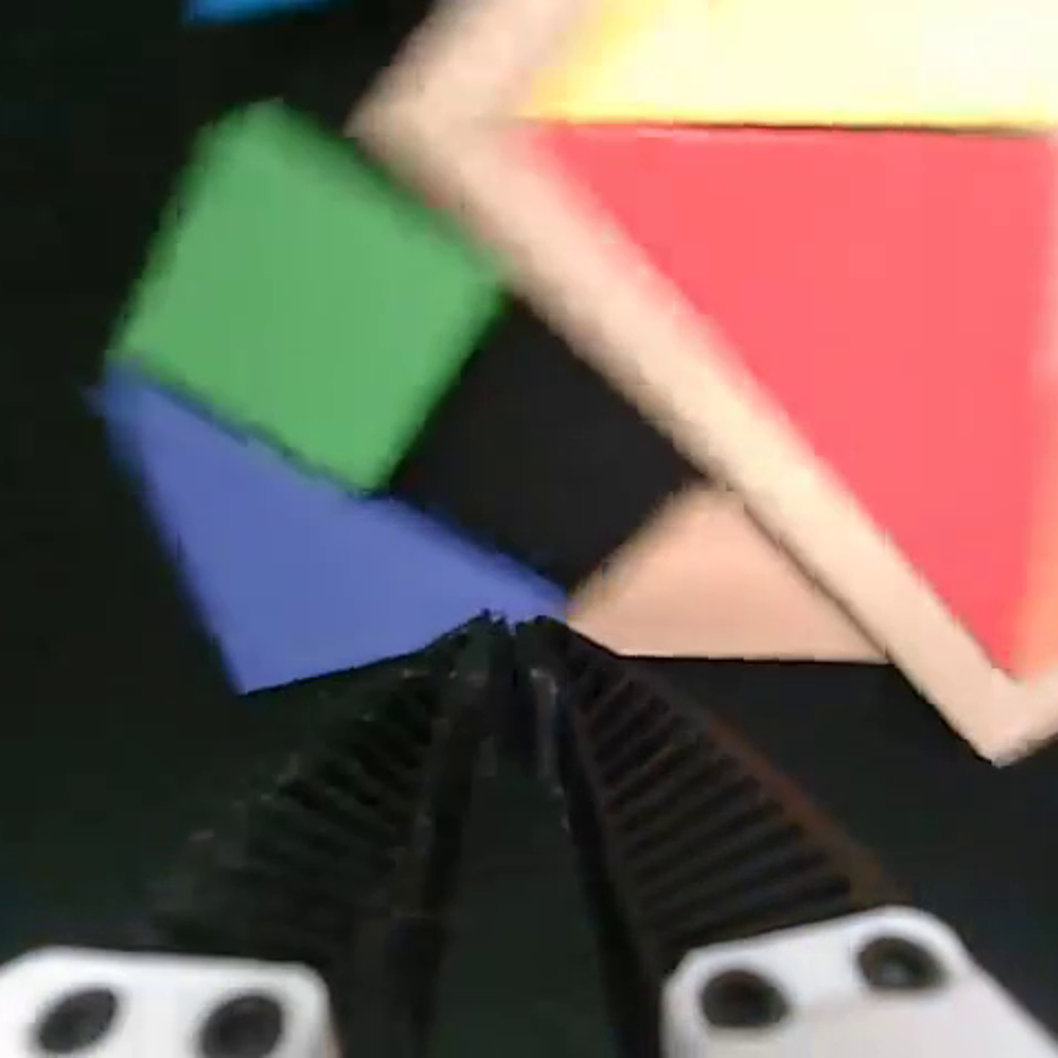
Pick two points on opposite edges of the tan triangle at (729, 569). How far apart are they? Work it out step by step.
True span: about 2.4 cm
Opposite edges: (726, 655), (732, 494)
Span in the image = sqrt((732 - 726)^2 + (655 - 494)^2) = 161 px
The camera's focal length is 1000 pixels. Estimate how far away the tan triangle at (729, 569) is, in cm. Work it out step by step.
Depth = focal length * true span / span in the image = 1000 * 2.4 / 161 = 14.9 cm
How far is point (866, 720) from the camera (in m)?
0.152
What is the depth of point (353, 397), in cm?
12.7
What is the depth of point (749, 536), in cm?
13.8
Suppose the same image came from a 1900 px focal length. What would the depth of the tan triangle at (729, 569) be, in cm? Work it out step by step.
Depth = focal length * true span / span in the image = 1900 * 2.4 / 161 = 28.3 cm
